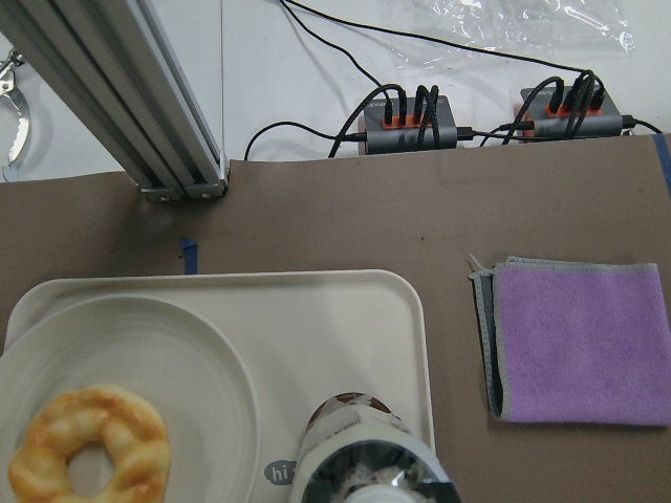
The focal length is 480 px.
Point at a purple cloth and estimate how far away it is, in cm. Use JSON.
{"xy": [583, 337], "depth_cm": 35.2}
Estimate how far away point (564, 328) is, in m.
0.355
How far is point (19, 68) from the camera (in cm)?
55.2
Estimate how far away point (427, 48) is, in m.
0.571
